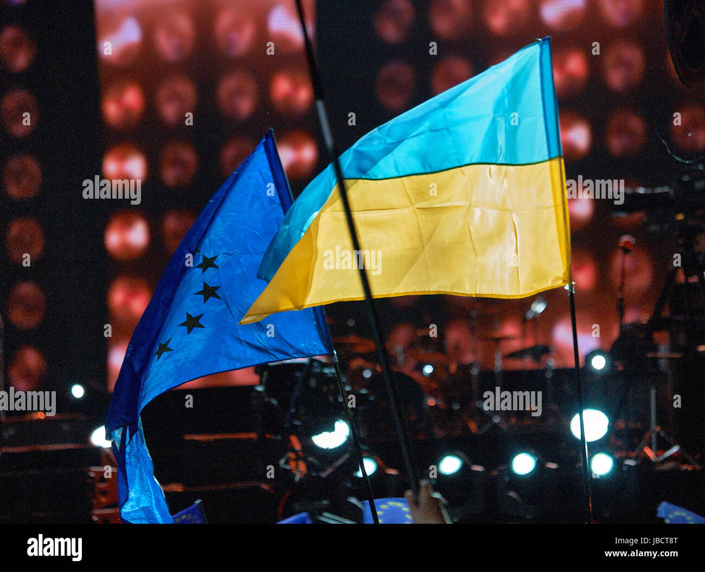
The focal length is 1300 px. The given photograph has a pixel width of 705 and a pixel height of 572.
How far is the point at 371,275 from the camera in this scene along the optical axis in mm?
5496

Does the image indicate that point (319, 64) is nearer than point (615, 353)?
No

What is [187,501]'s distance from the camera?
9977mm

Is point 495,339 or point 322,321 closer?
point 322,321

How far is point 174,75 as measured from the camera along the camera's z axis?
16672 millimetres

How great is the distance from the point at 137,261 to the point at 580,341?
573 cm

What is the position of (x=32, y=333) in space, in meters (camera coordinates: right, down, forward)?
(-4.02, 0.60, 16.28)

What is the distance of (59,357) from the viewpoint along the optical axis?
16203 mm

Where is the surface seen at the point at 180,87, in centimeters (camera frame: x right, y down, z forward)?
(-221, -255, 1667)

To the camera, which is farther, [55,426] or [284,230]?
[55,426]

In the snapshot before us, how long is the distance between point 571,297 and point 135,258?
12.1 metres

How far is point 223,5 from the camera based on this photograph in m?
16.7

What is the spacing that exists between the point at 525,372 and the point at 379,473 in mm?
5956

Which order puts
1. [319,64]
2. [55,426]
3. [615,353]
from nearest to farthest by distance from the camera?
[615,353] < [55,426] < [319,64]

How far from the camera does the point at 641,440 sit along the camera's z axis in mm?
11117

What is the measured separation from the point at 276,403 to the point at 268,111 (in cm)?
678

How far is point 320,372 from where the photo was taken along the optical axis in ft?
35.4

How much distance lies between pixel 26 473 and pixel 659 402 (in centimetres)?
553

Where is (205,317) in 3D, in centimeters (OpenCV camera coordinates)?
(-70, 15, 620)

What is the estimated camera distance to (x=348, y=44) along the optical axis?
16.3m

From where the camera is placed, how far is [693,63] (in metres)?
8.47

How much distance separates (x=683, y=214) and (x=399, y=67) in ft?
23.1
